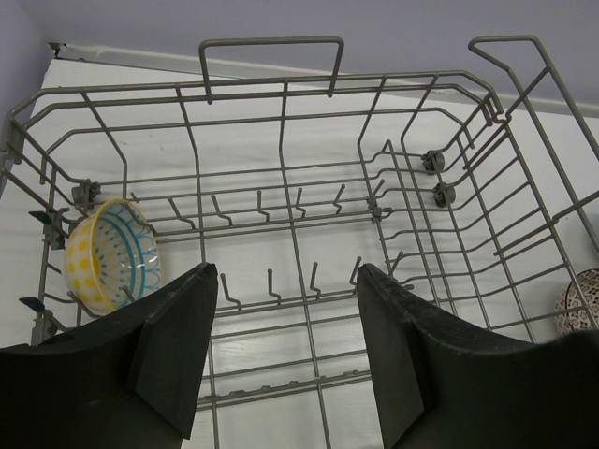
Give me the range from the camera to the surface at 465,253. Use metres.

0.470

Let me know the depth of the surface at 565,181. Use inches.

12.2

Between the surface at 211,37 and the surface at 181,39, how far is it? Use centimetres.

4.7

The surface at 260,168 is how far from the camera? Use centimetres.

49.0

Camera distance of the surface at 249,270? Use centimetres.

43.1

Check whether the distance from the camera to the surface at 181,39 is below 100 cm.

Yes

